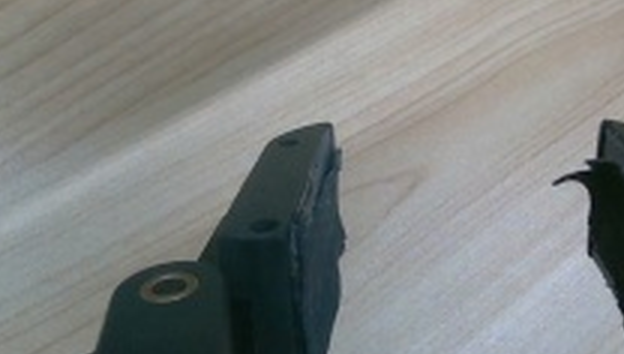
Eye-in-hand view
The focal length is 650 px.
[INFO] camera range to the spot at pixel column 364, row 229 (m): 0.163
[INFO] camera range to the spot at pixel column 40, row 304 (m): 0.146
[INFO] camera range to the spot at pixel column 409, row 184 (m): 0.167
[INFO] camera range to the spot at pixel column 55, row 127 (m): 0.155
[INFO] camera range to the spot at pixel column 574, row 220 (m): 0.174
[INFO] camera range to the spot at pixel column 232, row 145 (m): 0.161
